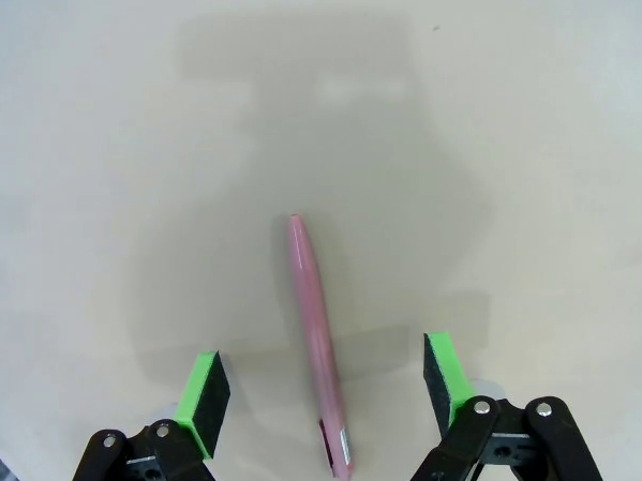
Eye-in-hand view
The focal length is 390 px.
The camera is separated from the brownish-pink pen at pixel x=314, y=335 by 0.149 m.
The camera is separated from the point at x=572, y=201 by 0.137 m.
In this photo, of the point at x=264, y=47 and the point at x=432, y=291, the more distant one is the point at x=432, y=291.
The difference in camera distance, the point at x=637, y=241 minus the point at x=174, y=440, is 0.050 m.
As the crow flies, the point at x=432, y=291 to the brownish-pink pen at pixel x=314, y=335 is 0.049 m.
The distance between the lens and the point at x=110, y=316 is 0.151 m.
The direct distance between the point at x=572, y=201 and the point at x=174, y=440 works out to 0.167 m.
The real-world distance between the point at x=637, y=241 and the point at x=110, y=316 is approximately 0.246 m.
